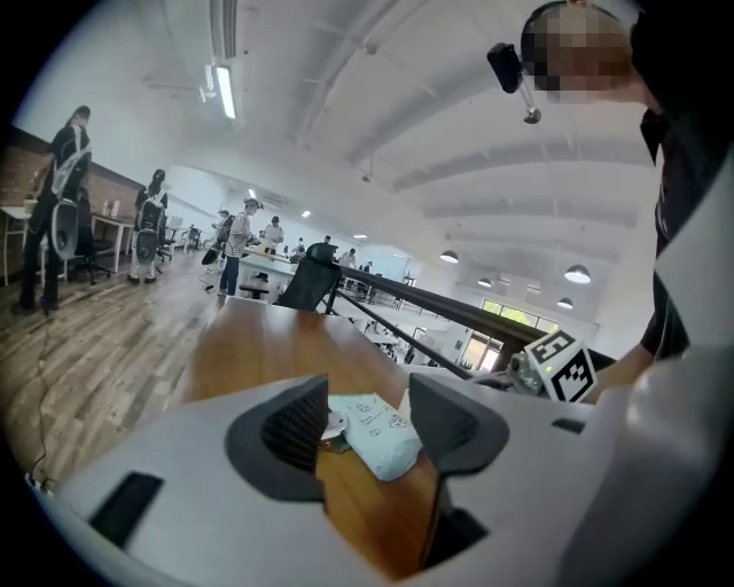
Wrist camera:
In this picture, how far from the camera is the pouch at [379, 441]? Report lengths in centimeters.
20
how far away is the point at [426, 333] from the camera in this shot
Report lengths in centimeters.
551
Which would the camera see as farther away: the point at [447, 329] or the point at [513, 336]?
point at [447, 329]
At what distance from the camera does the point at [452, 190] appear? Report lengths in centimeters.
352
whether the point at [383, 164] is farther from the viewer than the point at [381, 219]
no
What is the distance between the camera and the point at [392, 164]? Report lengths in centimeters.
341
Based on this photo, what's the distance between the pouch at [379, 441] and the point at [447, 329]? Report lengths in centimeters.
579
